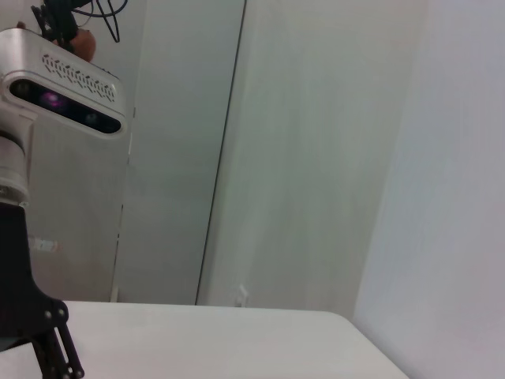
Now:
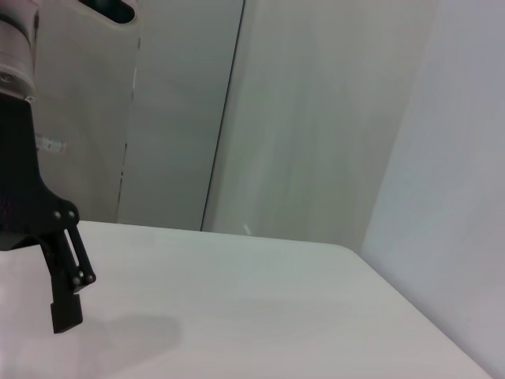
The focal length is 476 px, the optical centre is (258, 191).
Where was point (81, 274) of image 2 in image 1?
[70, 370]
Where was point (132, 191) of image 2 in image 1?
[129, 253]
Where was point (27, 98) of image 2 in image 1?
[21, 203]
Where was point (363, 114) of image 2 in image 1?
[349, 176]
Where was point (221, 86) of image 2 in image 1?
[214, 147]
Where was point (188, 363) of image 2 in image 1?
out of view
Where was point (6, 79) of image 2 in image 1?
[3, 190]
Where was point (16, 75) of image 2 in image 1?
[13, 186]
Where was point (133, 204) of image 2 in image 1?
[129, 265]
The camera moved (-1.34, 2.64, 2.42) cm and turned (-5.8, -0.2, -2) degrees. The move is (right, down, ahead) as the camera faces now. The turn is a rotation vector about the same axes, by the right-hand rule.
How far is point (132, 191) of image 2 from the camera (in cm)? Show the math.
Match in image 1: (129, 253)
Lens distortion: small
Corrected for the turn = (129, 253) rotated by (5.8, 0.2, 2) degrees = (131, 200)
Parallax in y = 200 − 191 = 9 px, too small to triangulate
Depth ≈ 149.7 cm
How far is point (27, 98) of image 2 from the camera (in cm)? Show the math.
Match in image 1: (21, 203)
Lens distortion: small
Corrected for the turn = (21, 203) rotated by (5.8, 0.2, 2) degrees = (23, 146)
Parallax in y = 146 − 98 = 48 px
Pixels from centre = 146 − 191 = -45 px
Depth = (focal length × move down − pixels from centre × move ahead) / parallax = (476 × 2.64 − (-45) × 2.42) / 48 = (1256.64 − (-108.9)) / 48 = 1365.54 / 48 = 28.4 cm
